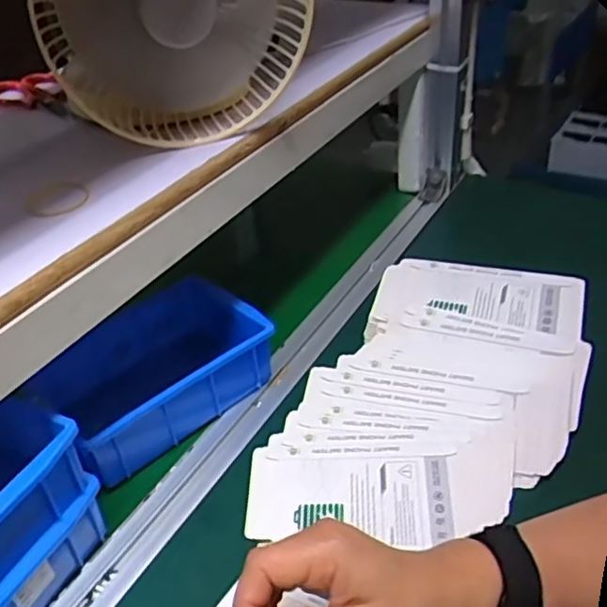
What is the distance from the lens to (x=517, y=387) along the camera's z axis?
52.3cm

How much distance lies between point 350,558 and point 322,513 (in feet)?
0.501

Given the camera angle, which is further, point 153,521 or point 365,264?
point 365,264

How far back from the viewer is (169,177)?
0.496m

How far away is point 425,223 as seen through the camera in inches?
33.29

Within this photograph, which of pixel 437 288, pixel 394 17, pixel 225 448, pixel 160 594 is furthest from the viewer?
pixel 394 17

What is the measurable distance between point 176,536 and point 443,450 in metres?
0.214

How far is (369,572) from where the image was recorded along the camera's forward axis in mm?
330

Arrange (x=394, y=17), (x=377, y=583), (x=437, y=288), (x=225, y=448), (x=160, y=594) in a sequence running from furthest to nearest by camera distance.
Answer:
(x=394, y=17)
(x=437, y=288)
(x=225, y=448)
(x=160, y=594)
(x=377, y=583)

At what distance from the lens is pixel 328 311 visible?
701 mm

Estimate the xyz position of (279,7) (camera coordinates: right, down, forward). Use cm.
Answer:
(-1.9, -23.4, 50.5)

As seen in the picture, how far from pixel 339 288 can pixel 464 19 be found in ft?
1.153

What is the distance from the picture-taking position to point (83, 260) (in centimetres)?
39.5

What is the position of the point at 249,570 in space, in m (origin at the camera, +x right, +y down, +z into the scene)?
(-0.028, 0.139, 0.333)

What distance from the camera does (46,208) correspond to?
43.3 centimetres

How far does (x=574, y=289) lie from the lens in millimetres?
585

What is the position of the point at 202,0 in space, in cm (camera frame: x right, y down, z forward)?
(-7.1, -21.4, 45.3)

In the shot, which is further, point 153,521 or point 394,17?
point 394,17

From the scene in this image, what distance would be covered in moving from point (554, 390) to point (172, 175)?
0.351 m

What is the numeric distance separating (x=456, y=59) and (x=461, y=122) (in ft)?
0.313

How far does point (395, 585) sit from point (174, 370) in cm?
38.2

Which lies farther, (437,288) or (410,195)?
(410,195)

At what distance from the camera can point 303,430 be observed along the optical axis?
1.728 feet
